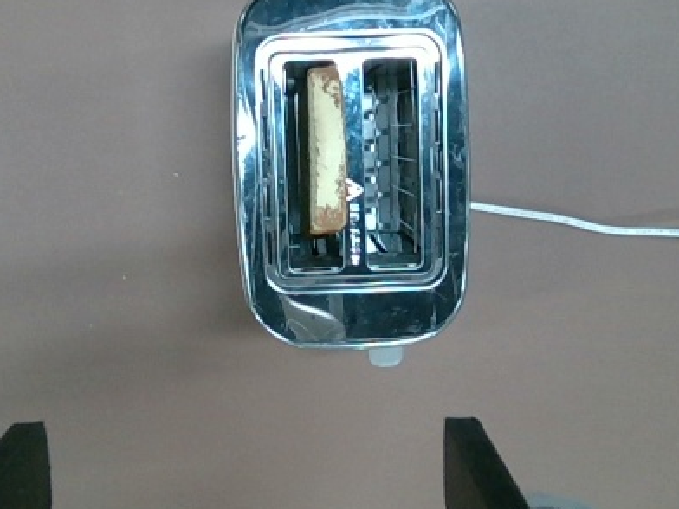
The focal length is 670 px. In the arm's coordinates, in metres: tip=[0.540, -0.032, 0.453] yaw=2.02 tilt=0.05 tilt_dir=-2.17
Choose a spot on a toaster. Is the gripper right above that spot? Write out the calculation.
Toaster: pixel (350, 99)
Spot straight below the gripper: (282, 247)
Gap right in the picture ≈ 0.046 m
Gap up in the picture ≈ 0.097 m
Picture right, in the arm's axes = (cos(yaw), sin(yaw)) = (cos(2.02), sin(2.02)) = (-0.434, 0.901)
Picture up, in the arm's axes = (-sin(yaw), cos(yaw)) = (-0.901, -0.434)
Move = gap right * picture right + gap up * picture up = 0.046 * (-0.434, 0.901) + 0.097 * (-0.901, -0.434) = (-0.107, -0.001) m
Goal = tip + move = (0.540, -0.032) + (-0.107, -0.001) = (0.433, -0.033) m
Distance to move = sqrt((-0.107)^2 + (-0.001)^2) = 0.107 m
Lined up (within 0.02 m)? 0.107 >= 0.02, so no
